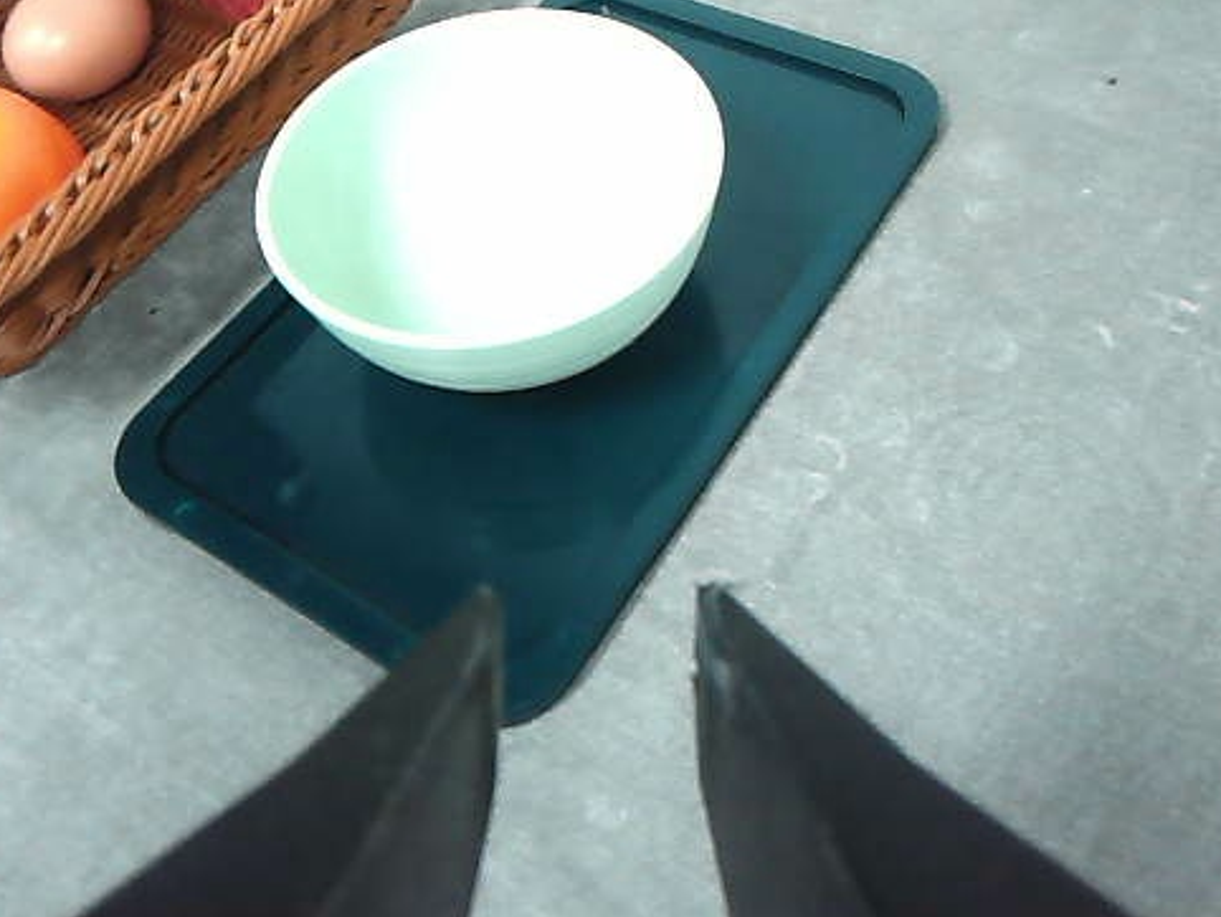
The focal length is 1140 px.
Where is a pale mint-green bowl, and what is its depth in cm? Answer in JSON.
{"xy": [485, 201], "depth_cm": 36.7}
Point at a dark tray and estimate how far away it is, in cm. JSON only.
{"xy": [360, 492], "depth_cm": 33.6}
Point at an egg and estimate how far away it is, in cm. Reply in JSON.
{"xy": [79, 31], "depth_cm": 41.6}
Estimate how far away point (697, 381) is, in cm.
34.5
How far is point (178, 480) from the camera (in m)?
0.345
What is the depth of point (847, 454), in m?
0.329
